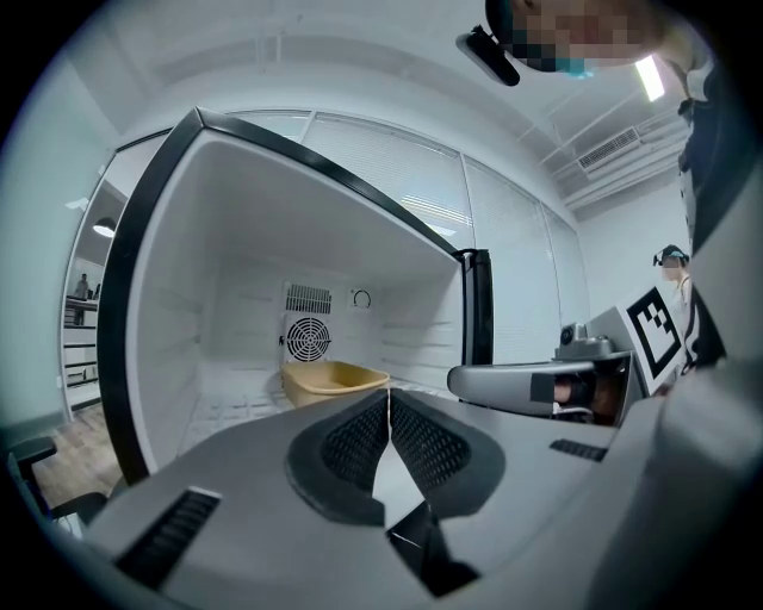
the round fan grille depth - 306 millimeters
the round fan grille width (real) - 79 millimeters
